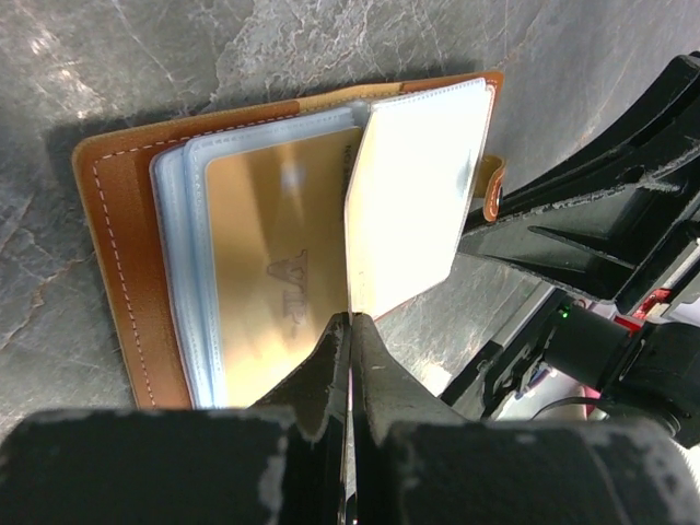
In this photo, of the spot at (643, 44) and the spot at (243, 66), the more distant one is the spot at (643, 44).
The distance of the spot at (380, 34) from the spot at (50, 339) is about 125 mm.
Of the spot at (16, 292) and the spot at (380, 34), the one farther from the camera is the spot at (380, 34).
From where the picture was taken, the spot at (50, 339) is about 113 mm away.
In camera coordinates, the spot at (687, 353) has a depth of 353 mm.
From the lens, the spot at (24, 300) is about 105 mm away.
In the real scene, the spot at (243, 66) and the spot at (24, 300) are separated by 75 mm, point to point.
